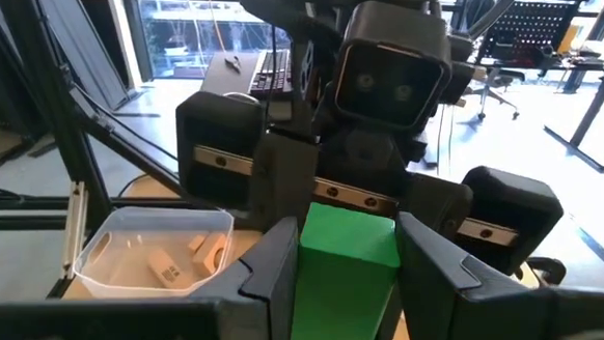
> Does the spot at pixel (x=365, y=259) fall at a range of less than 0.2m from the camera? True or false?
true
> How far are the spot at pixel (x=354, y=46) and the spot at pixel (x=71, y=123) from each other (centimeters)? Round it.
approx. 51cm
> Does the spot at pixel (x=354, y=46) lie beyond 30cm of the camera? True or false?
false
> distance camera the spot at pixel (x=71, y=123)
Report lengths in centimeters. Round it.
approx. 50cm
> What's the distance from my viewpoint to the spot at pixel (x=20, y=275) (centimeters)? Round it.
approx. 151cm
